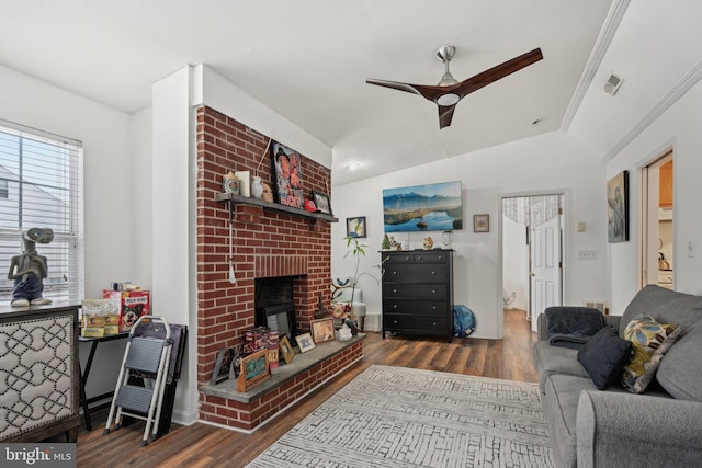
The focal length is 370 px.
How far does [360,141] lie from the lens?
427cm

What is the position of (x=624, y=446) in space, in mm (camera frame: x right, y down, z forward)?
(965, 750, 1301)

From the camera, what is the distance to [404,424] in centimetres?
254

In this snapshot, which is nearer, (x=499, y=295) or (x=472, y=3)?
(x=472, y=3)

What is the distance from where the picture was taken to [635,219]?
3732 mm

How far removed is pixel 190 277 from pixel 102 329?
0.69m

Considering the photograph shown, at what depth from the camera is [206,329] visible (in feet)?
8.25

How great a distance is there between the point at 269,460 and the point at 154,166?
2127mm

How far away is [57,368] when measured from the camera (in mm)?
2092

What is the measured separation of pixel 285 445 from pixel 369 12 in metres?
2.62

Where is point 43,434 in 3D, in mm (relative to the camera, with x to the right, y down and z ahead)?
(-1674, 1092, 2008)

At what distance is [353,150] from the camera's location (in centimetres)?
455

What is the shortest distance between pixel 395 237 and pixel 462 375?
2.50 meters

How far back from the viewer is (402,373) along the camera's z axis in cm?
363

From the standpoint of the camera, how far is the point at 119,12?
6.41 feet

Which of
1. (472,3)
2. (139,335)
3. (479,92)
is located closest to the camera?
(472,3)

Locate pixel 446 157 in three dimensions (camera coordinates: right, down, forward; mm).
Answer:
(1398, -1119, 5375)

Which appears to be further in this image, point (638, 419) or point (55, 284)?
point (55, 284)

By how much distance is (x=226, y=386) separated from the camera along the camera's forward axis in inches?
97.3

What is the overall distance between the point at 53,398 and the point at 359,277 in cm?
434

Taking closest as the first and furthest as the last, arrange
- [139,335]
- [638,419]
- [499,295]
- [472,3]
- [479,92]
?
1. [638,419]
2. [472,3]
3. [139,335]
4. [479,92]
5. [499,295]

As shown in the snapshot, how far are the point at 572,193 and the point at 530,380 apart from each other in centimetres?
267

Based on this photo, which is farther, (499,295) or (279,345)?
(499,295)
